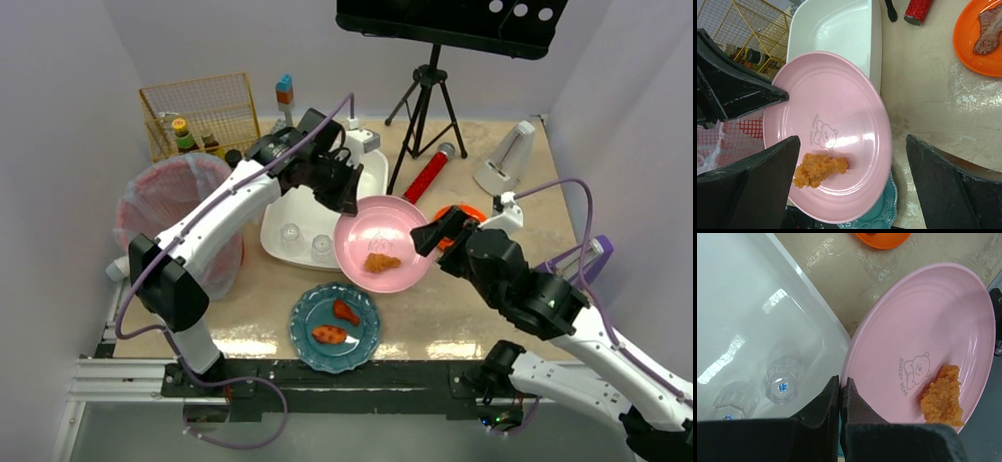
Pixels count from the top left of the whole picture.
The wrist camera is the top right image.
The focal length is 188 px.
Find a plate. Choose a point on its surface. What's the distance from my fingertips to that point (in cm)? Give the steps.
Where the fingertips would meet: pixel (851, 140), depth ≈ 14.9 cm
Plate: pixel (835, 109), depth ≈ 22.4 cm
Forward = object depth − fingertip depth = 22.4 − 14.9 = 7.5 cm
Right of the fingertips ≈ -2.0 cm
Down from the fingertips ≈ -2.7 cm
Total distance = √(forward² + right² + down²) = √(7.5² + (-2.0)² + (-2.7)²) = 8.2 cm
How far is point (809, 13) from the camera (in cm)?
51.2
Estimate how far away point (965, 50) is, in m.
0.311
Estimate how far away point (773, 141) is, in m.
0.273
